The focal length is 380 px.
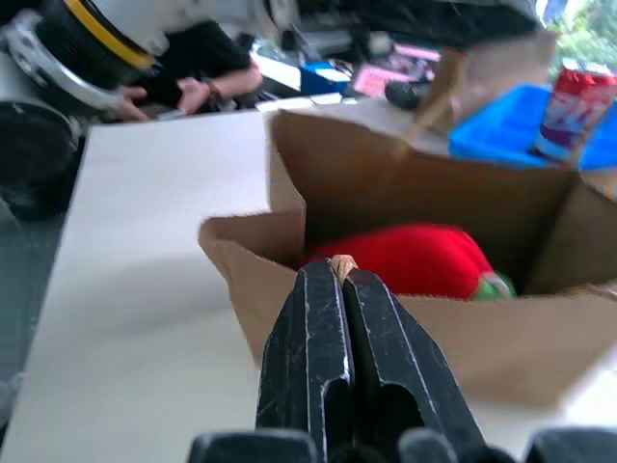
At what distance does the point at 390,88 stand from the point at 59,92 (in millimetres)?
585

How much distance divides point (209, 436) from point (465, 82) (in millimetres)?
619

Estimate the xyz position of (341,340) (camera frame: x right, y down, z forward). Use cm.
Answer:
(0.6, 1.8, 6.2)

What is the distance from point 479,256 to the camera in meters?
0.216

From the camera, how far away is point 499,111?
0.516 m

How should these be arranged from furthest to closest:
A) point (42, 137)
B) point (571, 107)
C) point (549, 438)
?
point (571, 107), point (42, 137), point (549, 438)

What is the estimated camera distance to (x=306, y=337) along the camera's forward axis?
6.3 cm

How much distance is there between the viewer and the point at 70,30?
0.219 meters

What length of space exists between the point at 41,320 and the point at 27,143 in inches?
5.50

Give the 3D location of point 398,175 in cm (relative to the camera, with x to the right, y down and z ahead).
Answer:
(6.3, -3.7, 25.2)

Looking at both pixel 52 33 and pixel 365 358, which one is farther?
pixel 52 33

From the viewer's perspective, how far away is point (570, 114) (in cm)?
40.7

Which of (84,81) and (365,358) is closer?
(365,358)

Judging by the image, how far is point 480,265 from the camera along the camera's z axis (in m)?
0.211

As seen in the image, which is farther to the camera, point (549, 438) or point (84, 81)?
point (84, 81)

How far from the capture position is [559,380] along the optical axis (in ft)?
0.666

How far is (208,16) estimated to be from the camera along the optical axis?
0.225 m

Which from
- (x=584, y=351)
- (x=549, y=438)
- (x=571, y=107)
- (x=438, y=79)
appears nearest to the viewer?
(x=549, y=438)

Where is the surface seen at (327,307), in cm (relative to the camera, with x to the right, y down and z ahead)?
(0.4, 1.4, 7.0)

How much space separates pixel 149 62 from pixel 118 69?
0.022m

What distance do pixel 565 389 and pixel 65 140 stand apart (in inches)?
13.70

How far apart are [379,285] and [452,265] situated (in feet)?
0.457

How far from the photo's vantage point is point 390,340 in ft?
0.210
